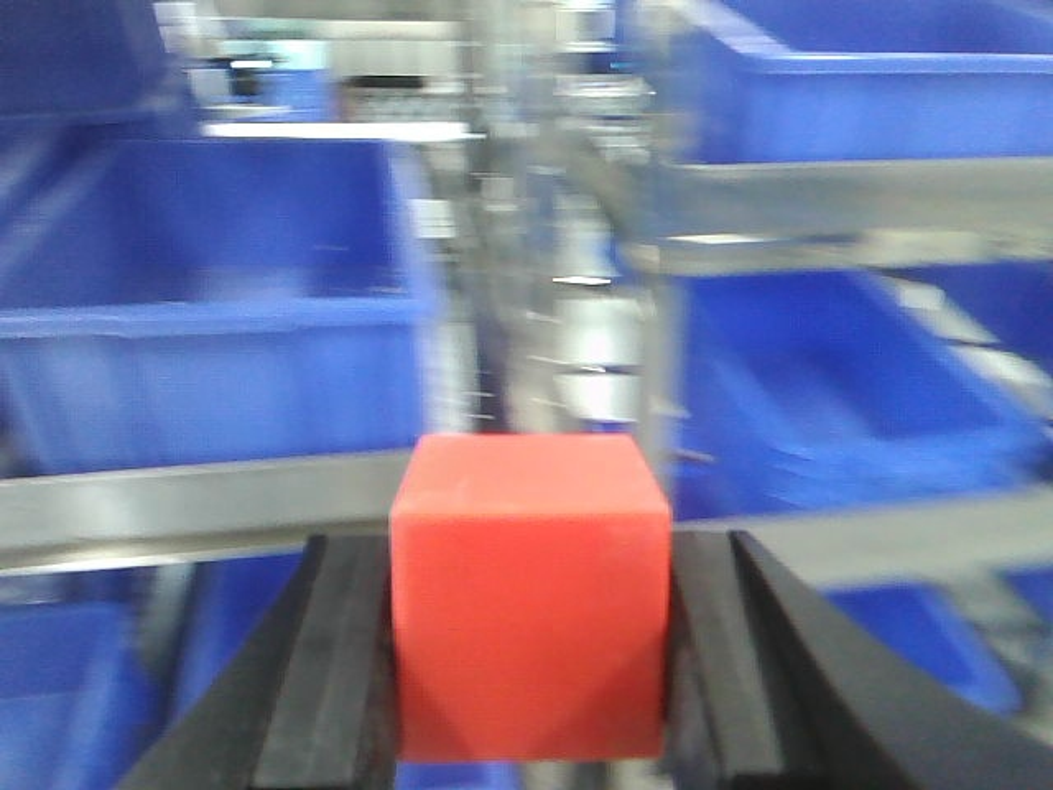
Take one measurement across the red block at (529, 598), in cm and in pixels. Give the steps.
True size ≈ 3.4 cm
Edges: (392, 598), (670, 598)
Size in pixels = 670 - 392 = 278 px
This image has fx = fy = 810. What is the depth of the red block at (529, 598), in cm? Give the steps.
Depth = focal length × true size / size in pixels = 810 × 3.4 / 278 = 9.9 cm
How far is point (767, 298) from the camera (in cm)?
124.9
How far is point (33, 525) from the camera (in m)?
0.704
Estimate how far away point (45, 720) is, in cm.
107.7
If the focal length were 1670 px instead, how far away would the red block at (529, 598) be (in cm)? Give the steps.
Depth = focal length × true size / size in pixels = 1670 × 3.4 / 278 = 20.4 cm
